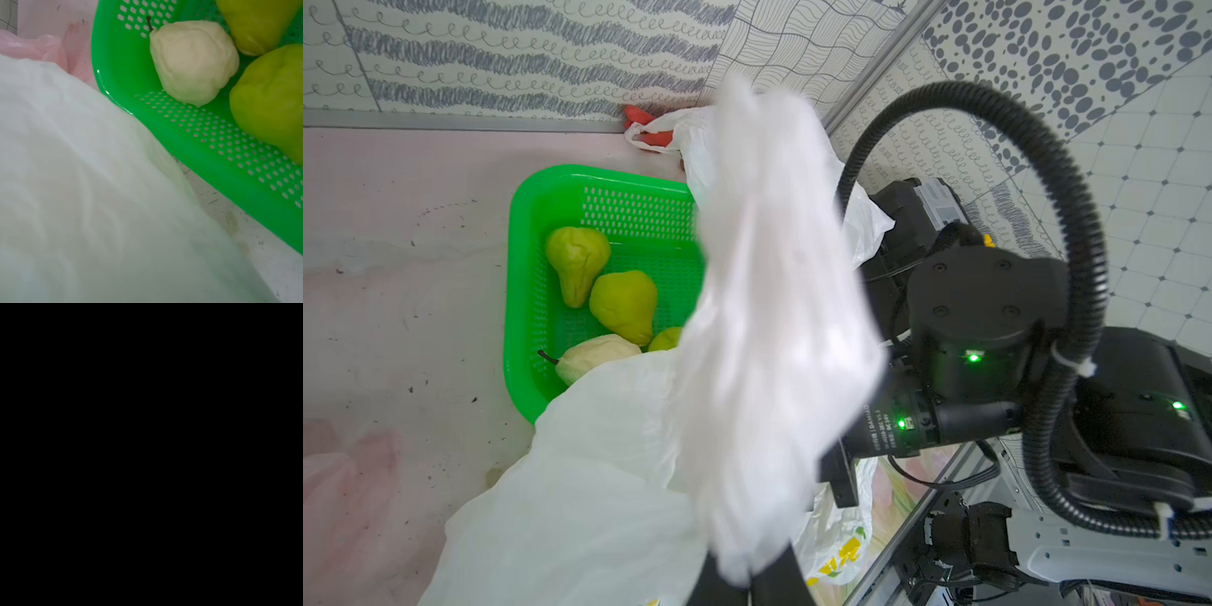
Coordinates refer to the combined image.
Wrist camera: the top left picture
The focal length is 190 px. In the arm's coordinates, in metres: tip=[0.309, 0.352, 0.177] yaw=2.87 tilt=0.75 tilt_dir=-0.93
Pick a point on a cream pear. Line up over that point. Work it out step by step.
Cream pear: pixel (192, 61)
Where the gripper would land: (208, 174)
Error right in the image ~ 0.003 m
Error up in the image ~ 0.104 m
Image right, in the arm's axes = (cos(yaw), sin(yaw)) = (cos(2.87), sin(2.87)) = (-0.963, 0.268)
Image up, in the arm's axes = (-sin(yaw), cos(yaw)) = (-0.268, -0.963)
Move = error right * image right + error up * image up = 0.003 * (-0.963, 0.268) + 0.104 * (-0.268, -0.963) = (-0.031, -0.099) m
New position = tip + move = (0.309, 0.352) + (-0.031, -0.099) = (0.278, 0.253) m
Distance to move = sqrt((-0.031)**2 + (-0.099)**2) = 0.104 m
Lined up before the move (within 0.02 m)? 0.104 >= 0.02, so no
